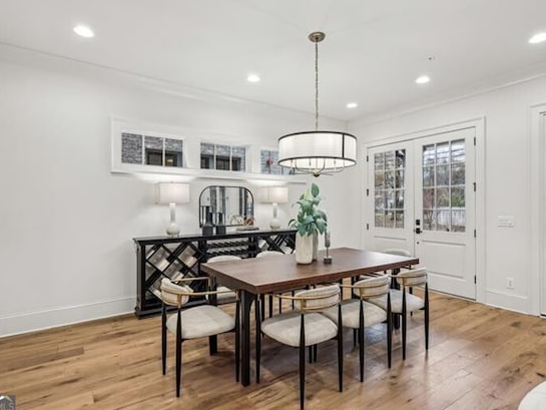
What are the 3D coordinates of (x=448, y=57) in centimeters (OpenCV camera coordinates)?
(190, -159, 352)

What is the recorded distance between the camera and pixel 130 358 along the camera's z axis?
282 centimetres

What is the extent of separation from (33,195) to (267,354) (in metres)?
2.90

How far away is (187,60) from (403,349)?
11.7 feet

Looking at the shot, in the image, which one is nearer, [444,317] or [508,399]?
[508,399]

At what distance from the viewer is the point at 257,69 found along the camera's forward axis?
12.5 feet

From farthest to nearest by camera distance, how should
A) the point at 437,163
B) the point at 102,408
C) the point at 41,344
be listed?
the point at 437,163
the point at 41,344
the point at 102,408

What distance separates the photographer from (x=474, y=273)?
4.37 meters

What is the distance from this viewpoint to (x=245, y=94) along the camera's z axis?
464 centimetres

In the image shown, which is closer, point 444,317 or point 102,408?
point 102,408

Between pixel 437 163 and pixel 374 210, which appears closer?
pixel 437 163

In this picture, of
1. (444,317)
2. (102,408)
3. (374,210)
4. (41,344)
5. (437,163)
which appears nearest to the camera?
(102,408)

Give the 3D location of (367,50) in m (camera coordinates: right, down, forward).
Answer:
(0.96, -1.58, 3.33)

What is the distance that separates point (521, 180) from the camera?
12.8 ft

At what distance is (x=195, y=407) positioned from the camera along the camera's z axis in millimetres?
2140

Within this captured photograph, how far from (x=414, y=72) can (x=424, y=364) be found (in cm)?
317

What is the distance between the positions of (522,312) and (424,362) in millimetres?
2073

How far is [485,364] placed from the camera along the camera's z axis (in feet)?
8.79

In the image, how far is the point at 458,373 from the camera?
100 inches

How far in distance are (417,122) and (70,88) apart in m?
4.71

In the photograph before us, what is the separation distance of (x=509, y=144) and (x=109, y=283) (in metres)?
5.13

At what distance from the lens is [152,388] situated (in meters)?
2.36

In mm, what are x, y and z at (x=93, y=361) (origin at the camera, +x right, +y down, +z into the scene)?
(-1514, 1319, 2771)
